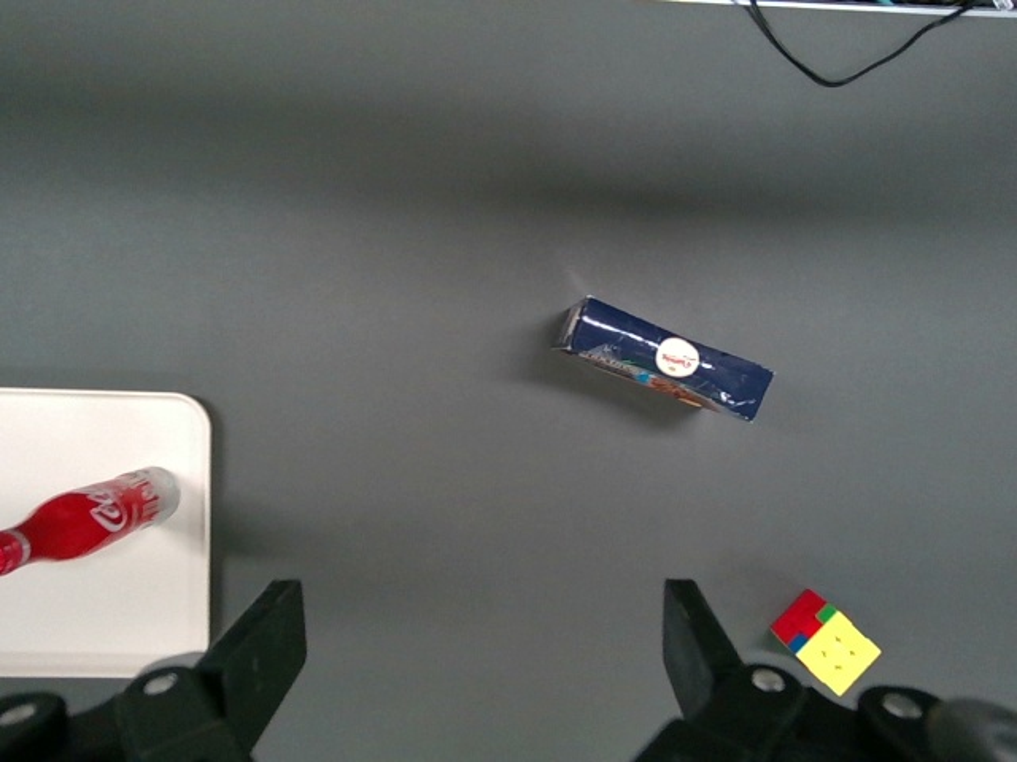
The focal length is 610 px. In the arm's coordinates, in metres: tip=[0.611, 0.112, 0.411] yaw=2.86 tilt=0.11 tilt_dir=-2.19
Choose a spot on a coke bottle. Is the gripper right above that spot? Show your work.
Coke bottle: pixel (75, 523)
Going straight down, the gripper lands at: (492, 428)
Gap right in the image: about -0.304 m
Gap up in the image: about -0.050 m
Image right, in the arm's axes = (cos(yaw), sin(yaw)) = (cos(2.86), sin(2.86)) = (-0.961, 0.278)
Image up, in the arm's axes = (-sin(yaw), cos(yaw)) = (-0.278, -0.961)
Move = gap right * image right + gap up * image up = -0.304 * (-0.961, 0.278) + (-0.050) * (-0.278, -0.961) = (0.306, -0.036) m
New position = tip + move = (0.611, 0.112) + (0.306, -0.036) = (0.917, 0.076) m
Distance to move = sqrt(0.306^2 + (-0.036)^2) = 0.308 m
Lined up (within 0.02 m)? 0.308 >= 0.02, so no
